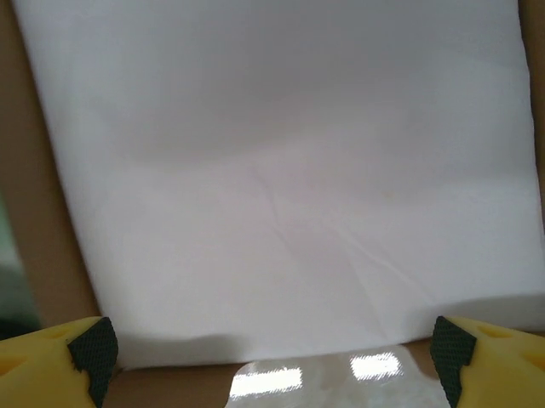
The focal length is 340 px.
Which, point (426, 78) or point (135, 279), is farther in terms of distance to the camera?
point (135, 279)

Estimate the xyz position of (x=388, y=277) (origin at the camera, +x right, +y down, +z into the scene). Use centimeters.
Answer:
(5.1, 3.1, 14.6)

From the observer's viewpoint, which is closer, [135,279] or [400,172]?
[400,172]

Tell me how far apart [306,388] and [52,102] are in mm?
195

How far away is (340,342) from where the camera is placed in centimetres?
15.3

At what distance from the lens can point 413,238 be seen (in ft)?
0.465

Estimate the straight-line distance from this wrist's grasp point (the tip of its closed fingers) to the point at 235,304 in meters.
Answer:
0.065

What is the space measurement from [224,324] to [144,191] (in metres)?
0.072

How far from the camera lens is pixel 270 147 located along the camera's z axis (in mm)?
142

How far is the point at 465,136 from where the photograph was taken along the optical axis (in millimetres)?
133

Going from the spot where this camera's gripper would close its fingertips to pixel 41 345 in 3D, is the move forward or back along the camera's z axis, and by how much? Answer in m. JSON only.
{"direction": "back", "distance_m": 0.020}

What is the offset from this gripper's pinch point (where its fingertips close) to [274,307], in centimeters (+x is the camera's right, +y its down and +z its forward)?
(0.0, 1.0, 6.0)

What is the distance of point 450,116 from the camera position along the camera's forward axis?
0.133 metres

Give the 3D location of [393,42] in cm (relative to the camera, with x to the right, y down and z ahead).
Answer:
(4.8, -6.5, 13.2)

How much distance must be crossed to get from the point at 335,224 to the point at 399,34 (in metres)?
0.081

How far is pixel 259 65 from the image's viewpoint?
138 mm

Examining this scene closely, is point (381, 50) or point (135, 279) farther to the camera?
point (135, 279)

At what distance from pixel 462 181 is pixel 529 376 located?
0.091 meters

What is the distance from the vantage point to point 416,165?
13.7 cm

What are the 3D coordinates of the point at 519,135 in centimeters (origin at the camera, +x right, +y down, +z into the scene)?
(9.7, -2.8, 13.1)

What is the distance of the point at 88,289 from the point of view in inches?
6.27

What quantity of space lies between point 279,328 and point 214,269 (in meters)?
0.041

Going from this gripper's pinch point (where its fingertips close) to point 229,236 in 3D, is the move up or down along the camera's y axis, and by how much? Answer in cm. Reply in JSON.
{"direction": "up", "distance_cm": 2.2}

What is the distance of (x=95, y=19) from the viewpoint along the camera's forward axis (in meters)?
0.142

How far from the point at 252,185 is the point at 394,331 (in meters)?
0.091
